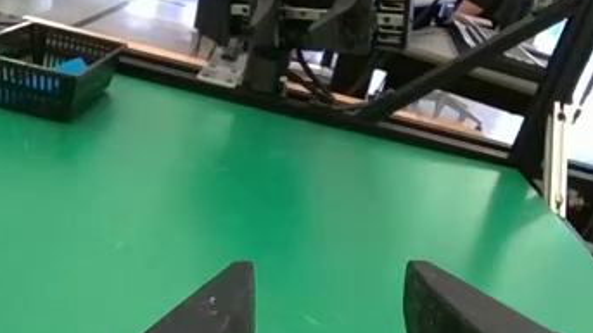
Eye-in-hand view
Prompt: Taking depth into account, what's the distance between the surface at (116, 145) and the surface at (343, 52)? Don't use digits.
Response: Twenty-two centimetres

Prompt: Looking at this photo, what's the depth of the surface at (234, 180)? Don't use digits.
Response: Fifty-one centimetres

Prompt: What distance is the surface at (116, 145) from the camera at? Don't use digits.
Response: Fifty-one centimetres

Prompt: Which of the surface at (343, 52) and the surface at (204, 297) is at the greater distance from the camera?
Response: The surface at (343, 52)

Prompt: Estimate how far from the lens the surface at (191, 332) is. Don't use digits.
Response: Seven centimetres

